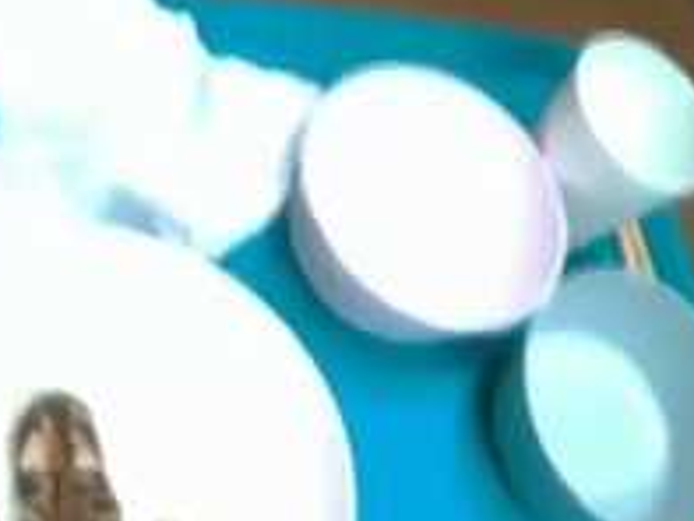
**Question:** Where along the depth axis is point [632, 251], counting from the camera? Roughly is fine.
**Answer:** Its depth is about 22 in.

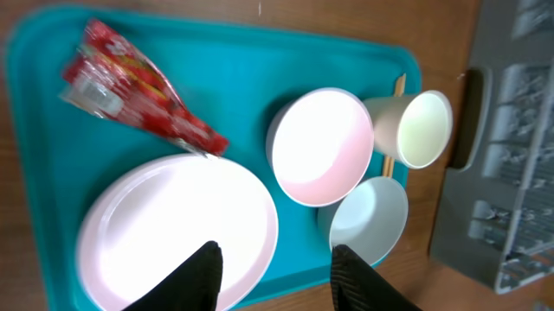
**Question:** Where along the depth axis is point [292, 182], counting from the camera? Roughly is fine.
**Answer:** Its depth is about 12 in.

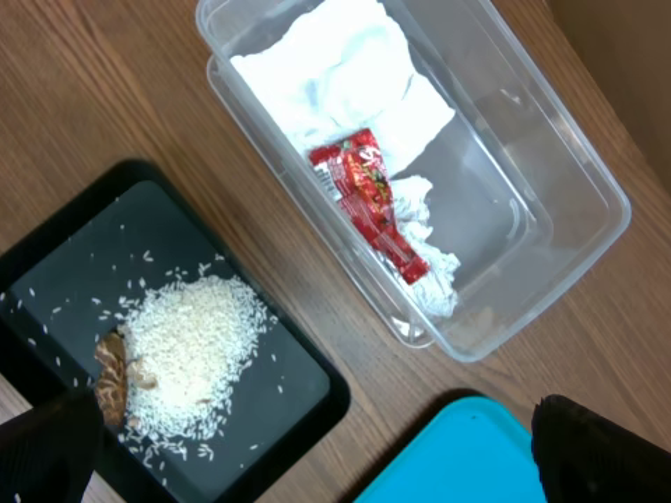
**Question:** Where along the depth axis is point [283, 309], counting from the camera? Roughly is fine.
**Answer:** Its depth is about 16 in.

